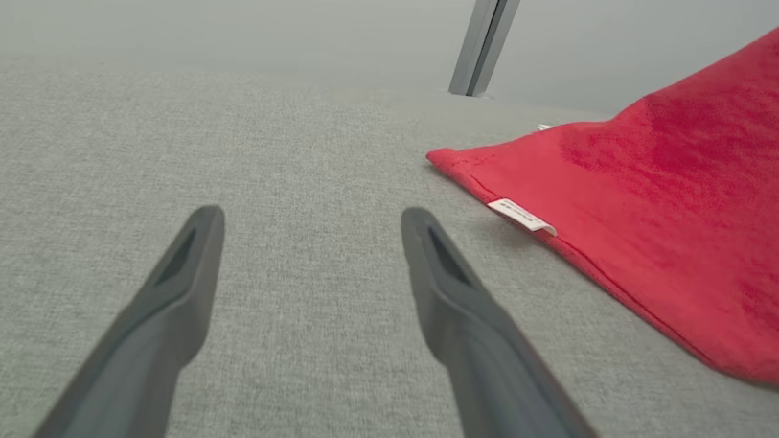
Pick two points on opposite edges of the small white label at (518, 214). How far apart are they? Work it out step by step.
True size ≈ 3.5 cm
Opposite edges: (494, 201), (556, 235)
Size in pixels = √((556 - 494)² + (235 - 201)²) = 71 px
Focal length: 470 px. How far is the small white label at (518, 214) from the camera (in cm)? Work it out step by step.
Distance from the camera = focal length · true size / size in pixels = 470 · 3.5 / 71 = 23.2 cm
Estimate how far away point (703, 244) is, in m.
0.231
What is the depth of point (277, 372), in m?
0.174
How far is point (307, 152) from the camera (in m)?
0.293
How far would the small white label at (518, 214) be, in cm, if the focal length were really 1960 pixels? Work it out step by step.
Distance from the camera = focal length · true size / size in pixels = 1960 · 3.5 / 71 = 96.6 cm
